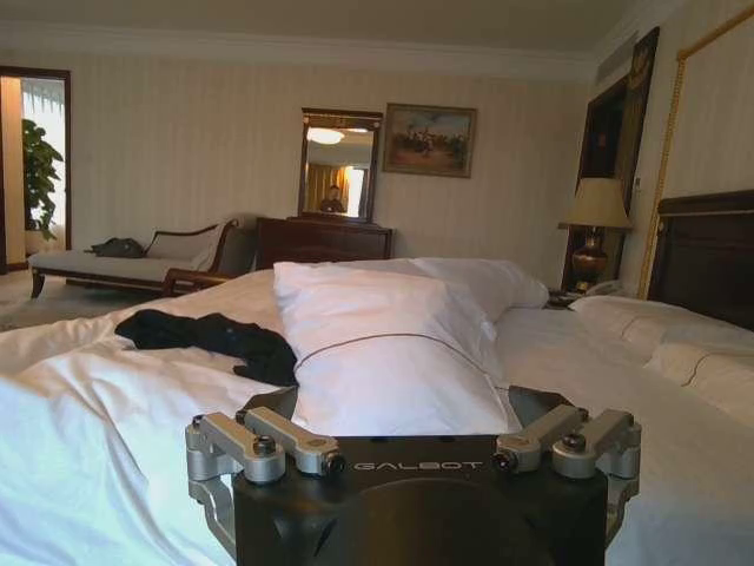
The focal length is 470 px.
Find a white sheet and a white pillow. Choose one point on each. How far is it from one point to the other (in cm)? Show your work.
White sheet: at (689, 518), depth: about 68.9 cm
White pillow: at (422, 382), depth: about 65.2 cm
Gap across the image: about 45.8 cm
Depth gap = 68.9 - 65.2 = 3.7 cm
Distance = sqrt(gap across the image^2 + depth gap^2) = sqrt(45.8^2 + 3.7^2) = 45.9 cm
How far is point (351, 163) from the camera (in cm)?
409.8
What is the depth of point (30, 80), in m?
4.400
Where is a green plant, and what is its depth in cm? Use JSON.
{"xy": [40, 156], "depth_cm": 511.0}
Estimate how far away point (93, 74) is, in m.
4.229
